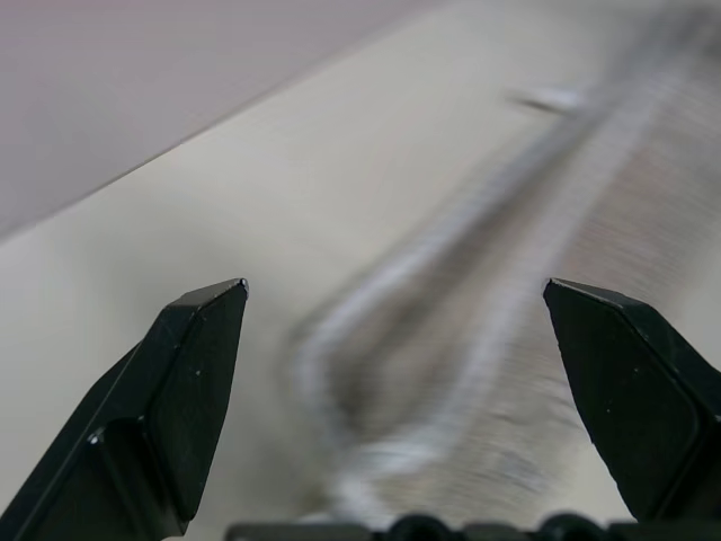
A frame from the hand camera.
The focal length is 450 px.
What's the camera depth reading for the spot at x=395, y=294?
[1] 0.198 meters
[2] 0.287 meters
1
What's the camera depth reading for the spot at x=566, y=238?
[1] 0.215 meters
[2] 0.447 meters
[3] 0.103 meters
1
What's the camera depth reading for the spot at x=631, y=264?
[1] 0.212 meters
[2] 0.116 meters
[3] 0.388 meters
1
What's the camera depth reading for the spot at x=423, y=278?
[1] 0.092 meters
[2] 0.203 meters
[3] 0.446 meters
2
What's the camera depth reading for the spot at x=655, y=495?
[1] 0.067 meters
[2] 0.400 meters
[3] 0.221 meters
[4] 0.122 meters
1
